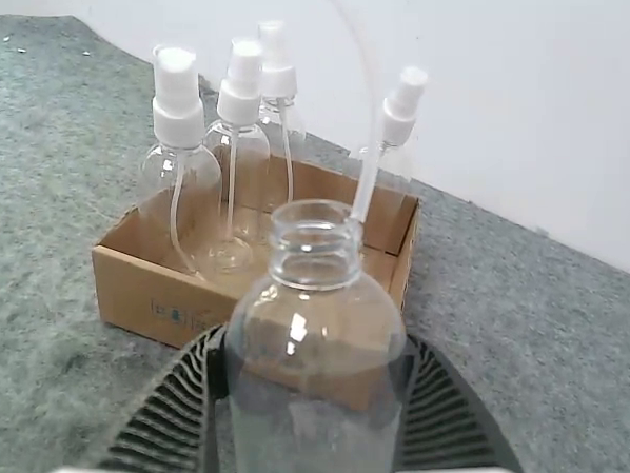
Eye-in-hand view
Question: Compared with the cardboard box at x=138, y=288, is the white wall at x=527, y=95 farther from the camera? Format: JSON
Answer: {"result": true}

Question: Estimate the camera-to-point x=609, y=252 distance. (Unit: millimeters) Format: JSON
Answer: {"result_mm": 411}

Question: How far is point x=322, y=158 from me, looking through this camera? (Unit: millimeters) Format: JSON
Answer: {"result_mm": 480}

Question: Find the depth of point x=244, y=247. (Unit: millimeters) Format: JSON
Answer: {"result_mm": 317}

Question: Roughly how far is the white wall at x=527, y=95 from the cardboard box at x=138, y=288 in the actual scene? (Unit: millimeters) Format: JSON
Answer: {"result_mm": 329}

